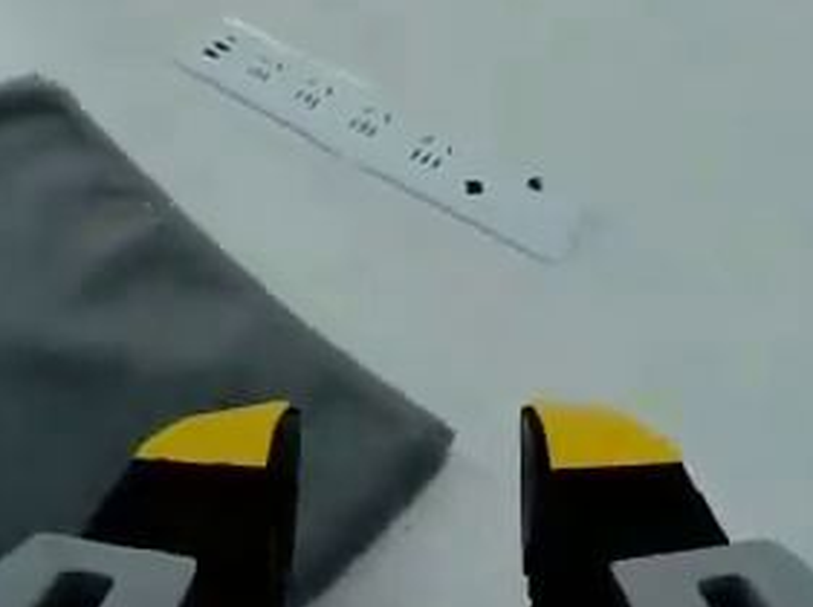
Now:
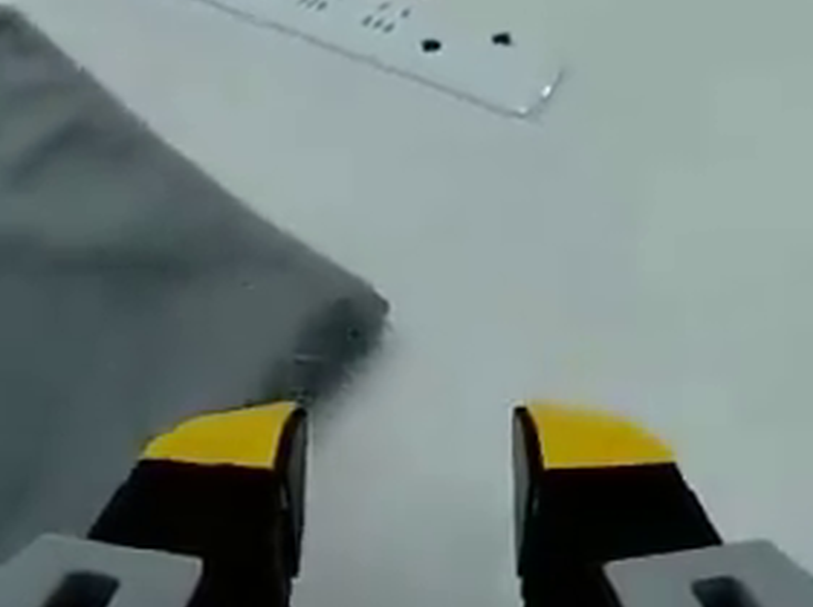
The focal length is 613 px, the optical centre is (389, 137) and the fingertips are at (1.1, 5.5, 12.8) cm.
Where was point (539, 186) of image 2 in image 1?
[566, 332]
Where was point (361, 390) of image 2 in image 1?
[415, 514]
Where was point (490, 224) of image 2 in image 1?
[527, 366]
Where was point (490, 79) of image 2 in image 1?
[525, 224]
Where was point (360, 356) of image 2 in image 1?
[420, 487]
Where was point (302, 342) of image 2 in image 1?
[375, 485]
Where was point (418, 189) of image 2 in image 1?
[468, 332]
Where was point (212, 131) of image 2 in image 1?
[281, 259]
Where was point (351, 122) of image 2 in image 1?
[407, 262]
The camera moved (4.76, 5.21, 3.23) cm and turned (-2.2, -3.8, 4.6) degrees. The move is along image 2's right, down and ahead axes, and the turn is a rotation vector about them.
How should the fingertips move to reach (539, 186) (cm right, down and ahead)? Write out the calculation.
Match in image 1: (566, 332)
Lens distortion: too large to triangulate
Depth: about 22.3 cm
Right of the camera = (x - centre x) * depth / focal length = (539 - 389) * 22.3 / 613 = 5.5 cm
Down from the camera = (y - centre y) * depth / focal length = (186 - 137) * 22.3 / 613 = 1.8 cm
From the fingertips = (right, down, depth) - fingertips = (5.5, 1.8, 22.3) - (1.1, 5.5, 12.8) = (4.4, -3.7, 9.5) cm
Between the fingers? no
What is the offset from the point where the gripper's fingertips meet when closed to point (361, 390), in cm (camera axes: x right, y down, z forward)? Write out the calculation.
Match in image 1: (415, 514)
Lens distortion: too large to triangulate
Depth: about 17.2 cm
Right of the camera: about -0.8 cm
Down from the camera: about 7.6 cm
From the fingertips = (right, down, depth) - fingertips = (-0.8, 7.6, 17.2) - (1.1, 5.5, 12.8) = (-1.9, 2.1, 4.4) cm
Between the fingers? no
